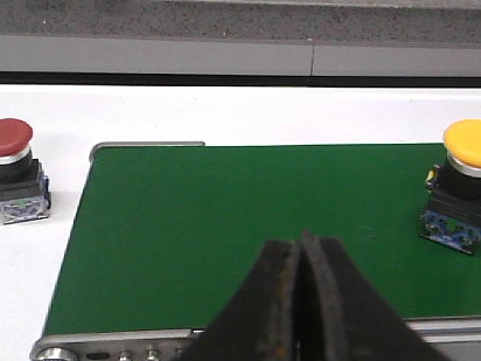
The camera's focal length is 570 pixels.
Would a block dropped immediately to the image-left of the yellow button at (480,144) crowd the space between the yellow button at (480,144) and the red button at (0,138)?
yes
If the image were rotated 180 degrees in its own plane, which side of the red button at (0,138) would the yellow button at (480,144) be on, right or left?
left
